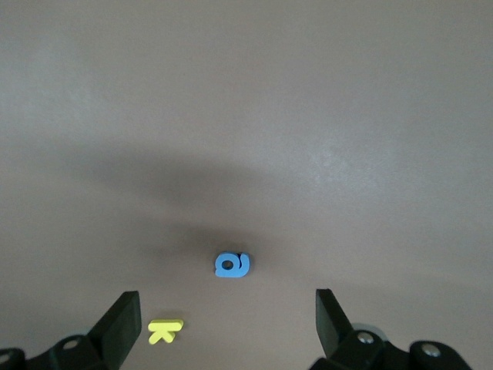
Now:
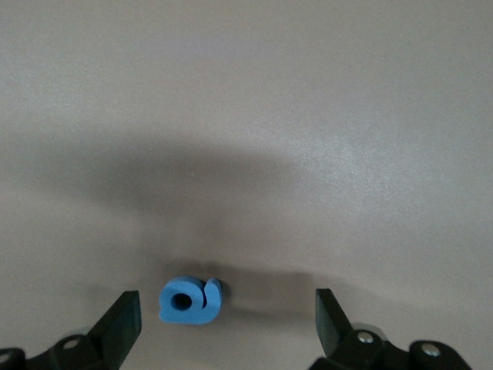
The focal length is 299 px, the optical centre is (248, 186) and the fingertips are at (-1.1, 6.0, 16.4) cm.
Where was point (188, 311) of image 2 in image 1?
[231, 270]
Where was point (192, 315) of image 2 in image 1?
[233, 272]
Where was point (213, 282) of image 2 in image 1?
[245, 254]
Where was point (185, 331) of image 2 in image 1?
[229, 280]
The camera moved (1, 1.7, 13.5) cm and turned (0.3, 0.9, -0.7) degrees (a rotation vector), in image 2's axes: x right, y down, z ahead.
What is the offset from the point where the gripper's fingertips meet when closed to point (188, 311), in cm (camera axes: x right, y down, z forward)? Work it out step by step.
Same point in image 1: (231, 270)
Lens distortion: small
With the camera's turn undone = (231, 270) rotated by (-0.3, -0.9, 0.7) degrees = (225, 272)
Parallax in y = 272 - 311 = -39 px
Pixels from centre = 272 - 186 = 86 px
Depth = (focal length · move down - pixels from centre · move ahead) / parallax = (299 · 1.7 - 86 · 13.5) / (-39) = (508.3 - 1161) / (-39) = -652.7 / (-39) = 16.7 cm
Right of the camera = (x - centre x) · depth / focal length = (188 - 248) · 16.7 / 299 = -3.4 cm
Down from the camera = (y - centre y) · depth / focal length = (311 - 186) · 16.7 / 299 = 7.0 cm
Offset = (right, down, depth) - fingertips = (-3.4, 7.0, 16.7) - (-1.1, 6.0, 16.4) = (-2.3, 1.0, 0.3) cm
Between the fingers? maybe
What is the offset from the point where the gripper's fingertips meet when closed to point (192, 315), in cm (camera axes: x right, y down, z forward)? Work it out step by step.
Same point in image 1: (233, 272)
Lens distortion: small
With the camera's turn undone = (233, 272) rotated by (-0.3, -0.9, 0.7) degrees = (227, 274)
Parallax in y = 274 - 315 = -41 px
Pixels from centre = 274 - 186 = 88 px
Depth = (focal length · move down - pixels from centre · move ahead) / parallax = (299 · 1.7 - 88 · 13.5) / (-41) = (508.3 - 1188) / (-41) = -679.7 / (-41) = 16.6 cm
Right of the camera = (x - centre x) · depth / focal length = (192 - 248) · 16.6 / 299 = -3.1 cm
Down from the camera = (y - centre y) · depth / focal length = (315 - 186) · 16.6 / 299 = 7.2 cm
Offset = (right, down, depth) - fingertips = (-3.1, 7.2, 16.6) - (-1.1, 6.0, 16.4) = (-2.0, 1.2, 0.2) cm
Between the fingers? maybe
